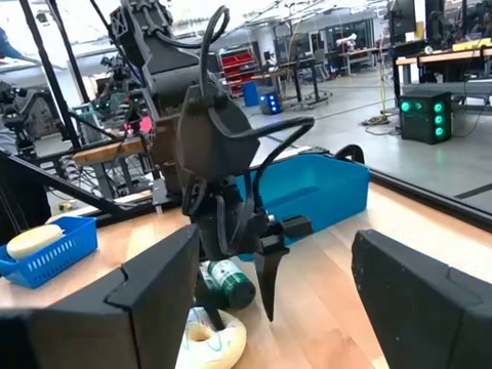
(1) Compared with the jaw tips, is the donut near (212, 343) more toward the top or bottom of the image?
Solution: bottom
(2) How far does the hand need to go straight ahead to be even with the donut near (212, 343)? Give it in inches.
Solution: about 5.3 inches
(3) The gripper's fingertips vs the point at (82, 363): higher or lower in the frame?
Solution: higher
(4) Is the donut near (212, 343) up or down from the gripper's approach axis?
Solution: down
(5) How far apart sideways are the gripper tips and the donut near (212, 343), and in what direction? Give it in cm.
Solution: 4.1 centimetres to the left
